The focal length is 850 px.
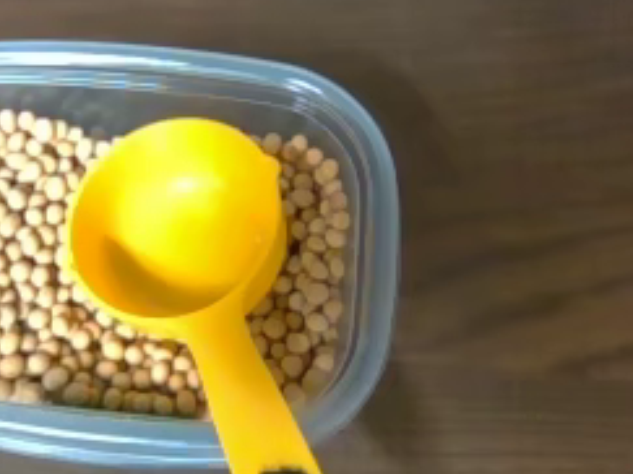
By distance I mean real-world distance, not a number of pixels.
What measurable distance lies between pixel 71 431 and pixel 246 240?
0.245 ft

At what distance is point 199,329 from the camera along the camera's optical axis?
8.84 inches

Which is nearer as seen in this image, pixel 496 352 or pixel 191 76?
pixel 191 76

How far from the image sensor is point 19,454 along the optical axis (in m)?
0.28

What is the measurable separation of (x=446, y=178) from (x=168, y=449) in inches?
6.23

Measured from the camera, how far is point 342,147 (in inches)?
10.21

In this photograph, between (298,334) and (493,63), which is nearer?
(298,334)

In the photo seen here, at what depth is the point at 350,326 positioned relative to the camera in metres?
0.24

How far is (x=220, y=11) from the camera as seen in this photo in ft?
1.11

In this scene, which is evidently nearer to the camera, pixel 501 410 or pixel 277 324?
pixel 277 324

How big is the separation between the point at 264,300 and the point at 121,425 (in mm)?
59

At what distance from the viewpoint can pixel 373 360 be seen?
236 mm

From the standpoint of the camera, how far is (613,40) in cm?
35.2

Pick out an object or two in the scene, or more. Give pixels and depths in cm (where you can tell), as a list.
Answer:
- clear rounded-rectangular plastic tub (381,253)
- bright yellow scoop (173,230): 26.1 cm

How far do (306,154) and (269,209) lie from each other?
0.093 ft

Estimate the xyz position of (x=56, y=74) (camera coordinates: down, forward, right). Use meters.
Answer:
(-0.050, 0.252, -0.079)

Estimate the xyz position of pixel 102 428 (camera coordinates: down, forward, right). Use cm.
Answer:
(5.2, 22.0, -5.7)

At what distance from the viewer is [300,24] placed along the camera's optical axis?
1.120ft
